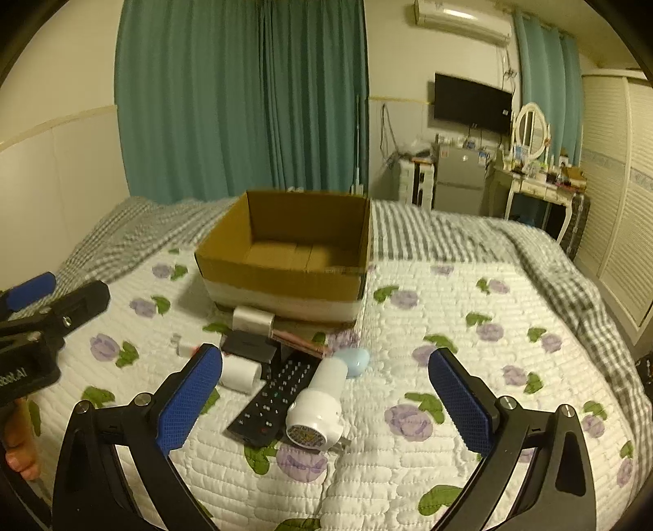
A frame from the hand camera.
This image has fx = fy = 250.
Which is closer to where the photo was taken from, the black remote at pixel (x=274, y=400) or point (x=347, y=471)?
point (x=347, y=471)
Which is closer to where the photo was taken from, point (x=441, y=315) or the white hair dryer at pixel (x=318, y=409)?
the white hair dryer at pixel (x=318, y=409)
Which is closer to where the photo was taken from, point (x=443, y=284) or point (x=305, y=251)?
point (x=443, y=284)
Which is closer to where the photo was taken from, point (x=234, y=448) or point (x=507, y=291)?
point (x=234, y=448)
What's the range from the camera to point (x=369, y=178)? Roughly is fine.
217cm
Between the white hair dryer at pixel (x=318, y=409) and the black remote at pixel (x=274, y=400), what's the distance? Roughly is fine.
6cm
